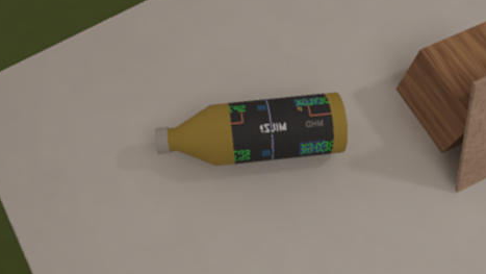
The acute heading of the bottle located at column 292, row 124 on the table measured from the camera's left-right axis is 6°.
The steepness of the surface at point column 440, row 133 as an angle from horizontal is 90°.
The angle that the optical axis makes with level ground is 67°.
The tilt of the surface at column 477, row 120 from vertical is 26°.
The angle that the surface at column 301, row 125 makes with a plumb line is 67°.
